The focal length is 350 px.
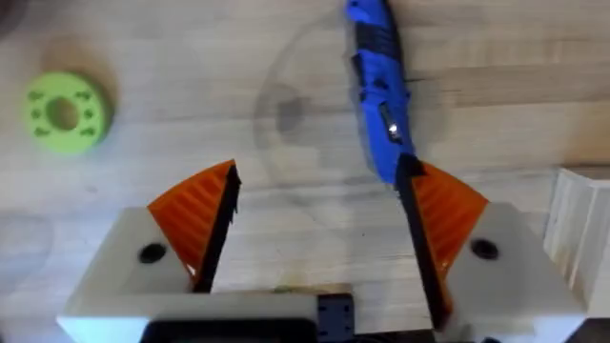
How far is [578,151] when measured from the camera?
437 millimetres

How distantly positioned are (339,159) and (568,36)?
1.000 ft

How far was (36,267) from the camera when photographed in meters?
0.451

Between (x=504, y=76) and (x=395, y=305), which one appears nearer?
(x=504, y=76)

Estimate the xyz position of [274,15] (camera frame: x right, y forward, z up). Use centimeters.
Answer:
(-4.1, 40.2, 17.4)

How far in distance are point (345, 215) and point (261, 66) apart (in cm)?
21.2

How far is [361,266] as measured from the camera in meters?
0.462

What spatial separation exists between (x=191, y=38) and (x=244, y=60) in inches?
2.59

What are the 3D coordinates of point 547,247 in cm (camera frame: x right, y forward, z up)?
(31.8, 46.4, -10.8)

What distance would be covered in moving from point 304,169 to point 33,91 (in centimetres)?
32.1

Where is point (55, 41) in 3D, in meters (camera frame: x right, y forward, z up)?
(-0.294, 0.404, 0.146)

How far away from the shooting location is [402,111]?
1.248 ft

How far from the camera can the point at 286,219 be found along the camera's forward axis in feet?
1.469

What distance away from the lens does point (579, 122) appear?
1.410ft

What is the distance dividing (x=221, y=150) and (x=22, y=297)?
0.333 metres

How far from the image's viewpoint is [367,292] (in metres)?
0.470

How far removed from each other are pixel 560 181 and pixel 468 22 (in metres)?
0.233

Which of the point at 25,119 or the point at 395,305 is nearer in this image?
the point at 25,119

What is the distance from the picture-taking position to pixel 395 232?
0.454m

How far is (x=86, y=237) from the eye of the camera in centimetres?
44.6
